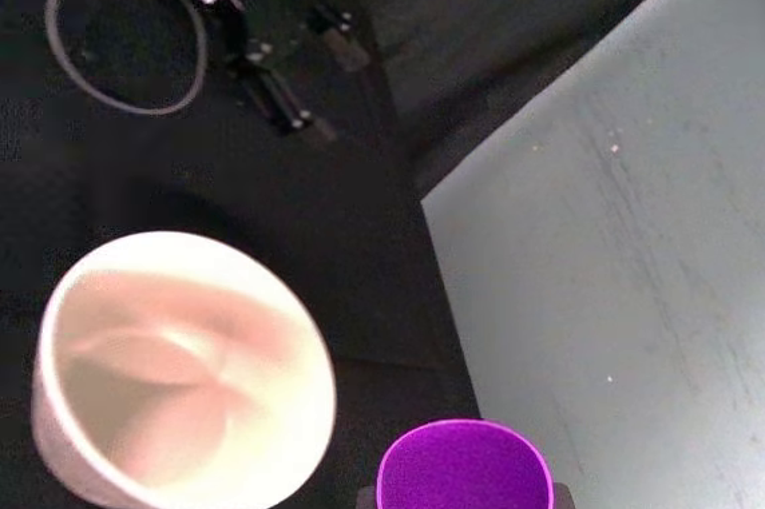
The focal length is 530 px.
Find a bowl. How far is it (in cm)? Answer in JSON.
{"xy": [80, 458], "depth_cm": 18.3}
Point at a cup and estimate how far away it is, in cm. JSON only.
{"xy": [462, 486], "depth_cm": 17.1}
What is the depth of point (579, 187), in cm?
81.1
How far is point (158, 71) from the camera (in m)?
0.390
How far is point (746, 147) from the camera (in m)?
0.671
